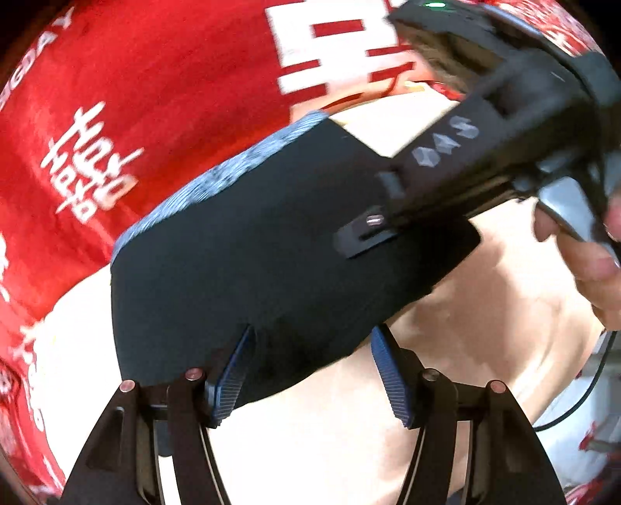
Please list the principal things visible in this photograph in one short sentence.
The view contains a dark folded cloth, a red fabric with white characters, a beige sheet, black gripper devices and part of a hand.
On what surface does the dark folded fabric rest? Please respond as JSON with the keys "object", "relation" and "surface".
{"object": "dark folded fabric", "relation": "on", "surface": "beige sheet"}
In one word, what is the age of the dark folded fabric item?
Unknown
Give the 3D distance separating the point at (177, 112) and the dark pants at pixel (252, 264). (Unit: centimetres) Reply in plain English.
Looks like 19.9 centimetres.
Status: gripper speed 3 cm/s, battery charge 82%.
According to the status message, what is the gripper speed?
3 cm/s
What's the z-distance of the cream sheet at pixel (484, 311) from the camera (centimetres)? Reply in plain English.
Approximately 17.9 centimetres.
